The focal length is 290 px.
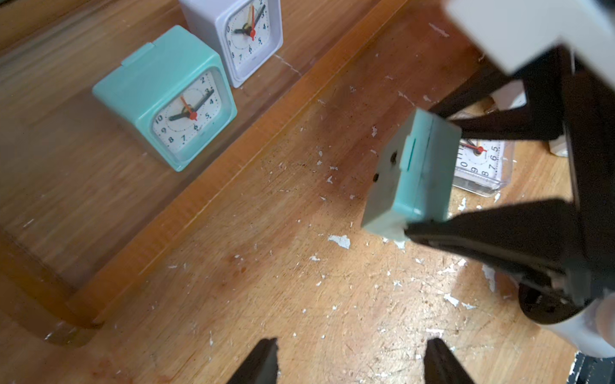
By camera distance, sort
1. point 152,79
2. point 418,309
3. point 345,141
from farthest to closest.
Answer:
point 345,141
point 418,309
point 152,79

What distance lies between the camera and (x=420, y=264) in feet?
0.775

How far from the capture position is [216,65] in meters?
0.177

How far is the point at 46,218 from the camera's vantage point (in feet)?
0.700

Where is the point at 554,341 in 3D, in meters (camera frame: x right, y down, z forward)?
(0.224, 0.127, 0.233)

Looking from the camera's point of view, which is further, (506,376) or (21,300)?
(506,376)

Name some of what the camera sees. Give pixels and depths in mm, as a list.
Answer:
- held clock (415, 163): 154 mm

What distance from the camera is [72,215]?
8.49 inches

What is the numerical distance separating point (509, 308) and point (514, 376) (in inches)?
1.96

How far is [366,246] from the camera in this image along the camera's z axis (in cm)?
23.4

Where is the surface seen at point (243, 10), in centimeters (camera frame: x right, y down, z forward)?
(-4.0, -11.2, 19.6)

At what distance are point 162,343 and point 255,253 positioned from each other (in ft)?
0.251

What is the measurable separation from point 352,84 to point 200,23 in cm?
13.8

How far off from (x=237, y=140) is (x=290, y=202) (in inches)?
2.35

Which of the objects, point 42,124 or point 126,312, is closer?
point 126,312

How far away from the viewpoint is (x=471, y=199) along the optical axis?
10.17 inches

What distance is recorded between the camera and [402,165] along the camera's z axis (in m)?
0.154

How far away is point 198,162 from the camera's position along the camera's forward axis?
0.770ft
